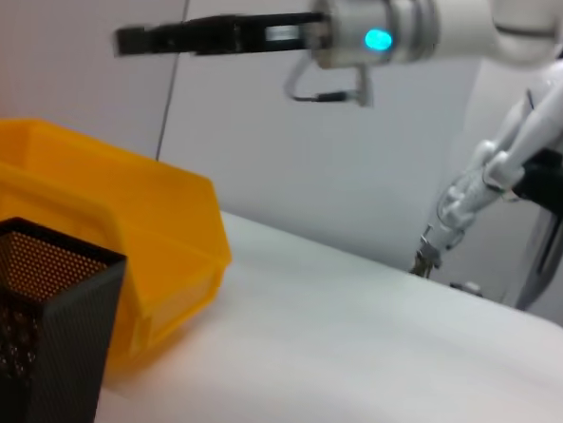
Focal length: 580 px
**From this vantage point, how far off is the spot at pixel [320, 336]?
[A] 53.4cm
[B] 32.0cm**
A

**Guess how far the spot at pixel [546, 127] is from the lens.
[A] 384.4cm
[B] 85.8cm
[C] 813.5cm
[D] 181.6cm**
D

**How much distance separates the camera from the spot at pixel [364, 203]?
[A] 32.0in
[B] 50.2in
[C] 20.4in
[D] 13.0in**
A

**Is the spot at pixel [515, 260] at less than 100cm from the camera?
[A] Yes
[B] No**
B

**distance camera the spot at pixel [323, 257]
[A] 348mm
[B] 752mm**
B

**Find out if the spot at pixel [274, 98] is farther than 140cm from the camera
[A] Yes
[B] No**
B

